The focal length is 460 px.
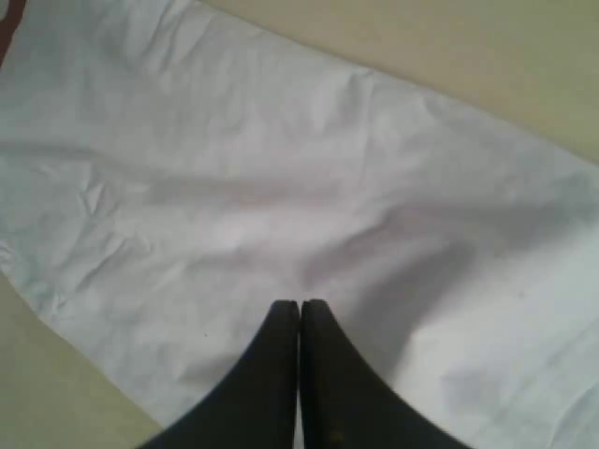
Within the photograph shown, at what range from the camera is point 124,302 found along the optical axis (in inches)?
11.60

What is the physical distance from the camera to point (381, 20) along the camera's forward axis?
0.834 feet

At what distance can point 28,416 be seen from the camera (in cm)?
31.6

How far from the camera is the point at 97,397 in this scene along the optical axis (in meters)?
0.298

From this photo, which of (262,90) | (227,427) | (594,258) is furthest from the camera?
(262,90)

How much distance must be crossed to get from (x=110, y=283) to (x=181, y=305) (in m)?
0.054

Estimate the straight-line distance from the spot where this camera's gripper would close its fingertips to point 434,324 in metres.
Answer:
0.131

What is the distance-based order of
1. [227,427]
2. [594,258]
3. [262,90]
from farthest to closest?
1. [262,90]
2. [594,258]
3. [227,427]

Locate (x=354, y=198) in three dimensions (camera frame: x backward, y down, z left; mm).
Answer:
(-252, -5, -31)

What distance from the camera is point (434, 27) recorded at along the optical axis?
0.801ft

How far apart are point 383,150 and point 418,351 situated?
105 millimetres

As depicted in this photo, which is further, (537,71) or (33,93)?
(33,93)

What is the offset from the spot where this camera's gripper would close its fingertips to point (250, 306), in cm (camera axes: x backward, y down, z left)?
(-14.5, 2.5, 2.7)

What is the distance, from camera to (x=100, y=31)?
32.1 centimetres

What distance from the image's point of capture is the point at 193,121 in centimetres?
29.0

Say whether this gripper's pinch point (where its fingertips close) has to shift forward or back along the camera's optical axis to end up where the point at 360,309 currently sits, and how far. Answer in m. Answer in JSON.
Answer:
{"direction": "forward", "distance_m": 0.123}

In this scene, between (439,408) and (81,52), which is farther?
(81,52)

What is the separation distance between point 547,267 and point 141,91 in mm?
258

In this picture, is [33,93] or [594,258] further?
[33,93]

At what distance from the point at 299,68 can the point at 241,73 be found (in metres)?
0.037

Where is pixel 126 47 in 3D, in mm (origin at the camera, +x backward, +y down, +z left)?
(-312, -108, 115)

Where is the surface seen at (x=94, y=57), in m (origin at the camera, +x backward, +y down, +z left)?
(-0.320, -0.103, 0.140)

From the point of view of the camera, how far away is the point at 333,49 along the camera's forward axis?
0.262 metres

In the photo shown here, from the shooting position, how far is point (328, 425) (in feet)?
0.217

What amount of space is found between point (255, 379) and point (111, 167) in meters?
0.264

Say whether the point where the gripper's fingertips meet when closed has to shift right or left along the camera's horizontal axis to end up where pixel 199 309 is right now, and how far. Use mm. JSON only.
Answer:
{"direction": "left", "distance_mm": 58}

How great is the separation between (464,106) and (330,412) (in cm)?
20.1
